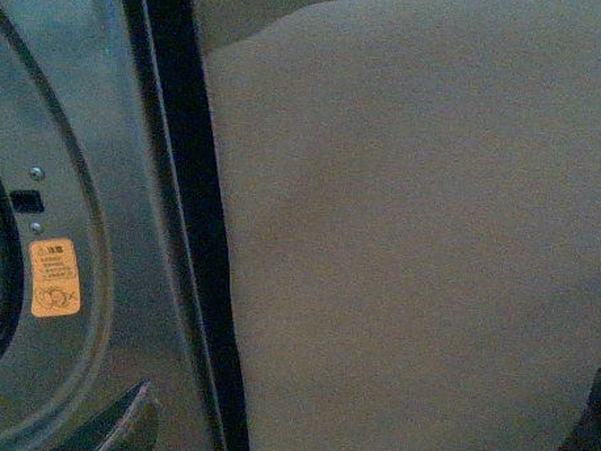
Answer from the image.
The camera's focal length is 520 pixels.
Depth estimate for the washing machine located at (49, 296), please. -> 35.9cm
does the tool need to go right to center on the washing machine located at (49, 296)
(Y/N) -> N
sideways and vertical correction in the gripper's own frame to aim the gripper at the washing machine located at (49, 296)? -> left: 19.6cm, down: 12.6cm
